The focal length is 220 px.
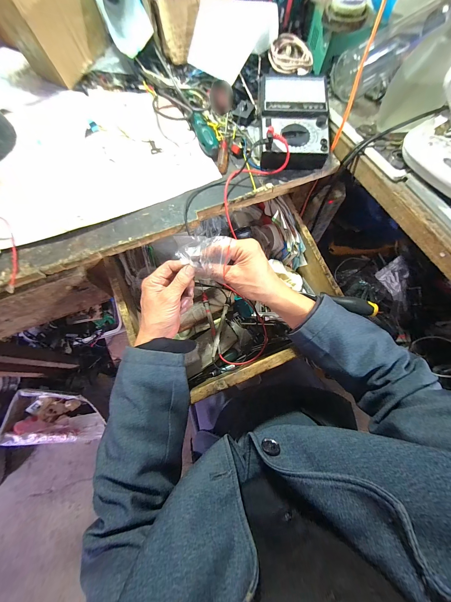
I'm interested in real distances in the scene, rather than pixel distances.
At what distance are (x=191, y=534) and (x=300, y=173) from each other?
50.4 centimetres

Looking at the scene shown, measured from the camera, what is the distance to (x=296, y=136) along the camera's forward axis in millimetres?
358

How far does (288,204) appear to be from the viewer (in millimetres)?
459

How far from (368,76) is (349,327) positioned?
47.6 cm

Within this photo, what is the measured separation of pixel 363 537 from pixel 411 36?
0.74m

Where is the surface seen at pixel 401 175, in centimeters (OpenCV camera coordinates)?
(28.5, -20.3, 36.1)

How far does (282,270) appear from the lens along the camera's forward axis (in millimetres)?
486

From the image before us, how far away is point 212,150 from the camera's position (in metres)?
0.38

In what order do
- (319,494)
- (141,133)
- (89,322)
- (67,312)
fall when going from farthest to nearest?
(89,322) > (67,312) > (141,133) > (319,494)

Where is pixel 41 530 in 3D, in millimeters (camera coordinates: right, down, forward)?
(-689, 856, 835)

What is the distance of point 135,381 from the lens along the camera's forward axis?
1.022ft

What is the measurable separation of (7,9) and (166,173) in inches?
12.78

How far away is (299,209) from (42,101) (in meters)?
0.57

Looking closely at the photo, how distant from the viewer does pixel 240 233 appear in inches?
19.03

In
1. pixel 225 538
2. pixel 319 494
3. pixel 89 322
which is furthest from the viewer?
pixel 89 322

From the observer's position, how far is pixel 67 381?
937 mm

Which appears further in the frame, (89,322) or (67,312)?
(89,322)

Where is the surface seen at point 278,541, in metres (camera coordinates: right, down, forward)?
(0.055, 0.249, 0.231)

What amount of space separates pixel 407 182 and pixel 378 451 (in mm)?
390

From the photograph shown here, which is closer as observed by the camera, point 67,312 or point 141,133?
point 141,133

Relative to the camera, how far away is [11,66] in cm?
46.0

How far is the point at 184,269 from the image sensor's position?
340 millimetres

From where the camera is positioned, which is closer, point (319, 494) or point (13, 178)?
point (319, 494)
